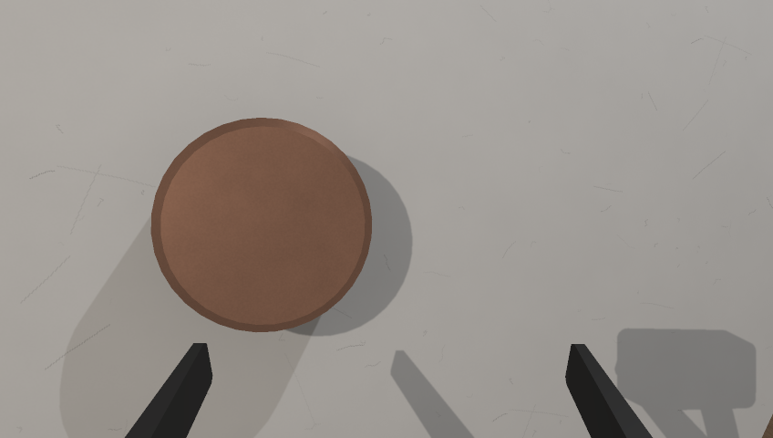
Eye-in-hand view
### Is the gripper's aim off the can near [261, 224] by no more than 3 cm?
no

### Quick one: depth of the can near [261, 224]? Round it.
19 cm

### Distance of the spot at pixel [73, 393] from the lens? Round it.
20 cm

### How far are the fingers' ends from the spot at pixel [661, 18]? Round it.
26 cm

